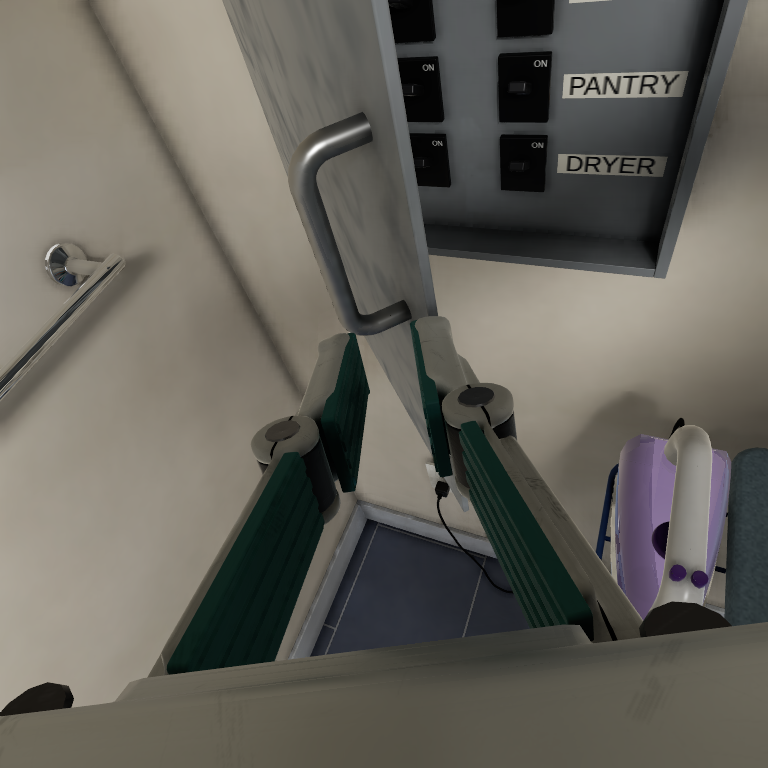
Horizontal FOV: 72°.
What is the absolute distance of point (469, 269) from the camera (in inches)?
26.25

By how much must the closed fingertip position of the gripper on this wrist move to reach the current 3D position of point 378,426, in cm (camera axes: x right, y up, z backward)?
(-1.3, -9.1, -94.0)

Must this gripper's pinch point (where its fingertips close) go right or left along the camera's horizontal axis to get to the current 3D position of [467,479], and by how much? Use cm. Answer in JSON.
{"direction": "right", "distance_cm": 1.8}

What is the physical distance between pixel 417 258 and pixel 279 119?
0.875ft

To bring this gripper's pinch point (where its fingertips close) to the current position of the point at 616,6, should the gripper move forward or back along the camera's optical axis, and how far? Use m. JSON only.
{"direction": "forward", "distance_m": 0.187}

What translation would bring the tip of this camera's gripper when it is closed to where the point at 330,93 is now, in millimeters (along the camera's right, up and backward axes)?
(-23, 115, -40)

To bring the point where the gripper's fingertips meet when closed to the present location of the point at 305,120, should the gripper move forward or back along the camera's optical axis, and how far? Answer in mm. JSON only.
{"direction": "forward", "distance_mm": 121}

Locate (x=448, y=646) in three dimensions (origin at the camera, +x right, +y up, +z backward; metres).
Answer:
(0.007, -0.029, -0.058)

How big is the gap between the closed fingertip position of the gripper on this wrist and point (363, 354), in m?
0.743

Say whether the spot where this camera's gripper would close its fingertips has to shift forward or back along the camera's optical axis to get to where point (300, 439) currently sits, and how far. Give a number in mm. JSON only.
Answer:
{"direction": "back", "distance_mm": 47}

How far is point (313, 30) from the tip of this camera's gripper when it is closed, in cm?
13.4

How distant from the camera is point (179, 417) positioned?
80.6 cm

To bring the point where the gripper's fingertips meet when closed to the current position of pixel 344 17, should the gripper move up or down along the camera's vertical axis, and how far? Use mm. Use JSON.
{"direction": "up", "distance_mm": 107}

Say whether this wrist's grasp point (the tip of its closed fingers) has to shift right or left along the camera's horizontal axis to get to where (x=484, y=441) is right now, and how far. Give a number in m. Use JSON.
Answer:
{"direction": "right", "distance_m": 0.019}

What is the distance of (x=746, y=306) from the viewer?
0.563 meters

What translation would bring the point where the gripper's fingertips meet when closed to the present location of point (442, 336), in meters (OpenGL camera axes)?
(0.017, 0.013, 0.008)

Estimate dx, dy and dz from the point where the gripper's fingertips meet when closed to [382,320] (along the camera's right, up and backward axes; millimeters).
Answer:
(-2, 28, -76)

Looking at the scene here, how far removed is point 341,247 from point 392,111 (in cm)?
22.9

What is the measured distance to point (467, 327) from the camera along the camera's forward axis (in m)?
0.756

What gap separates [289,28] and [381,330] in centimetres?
13.8
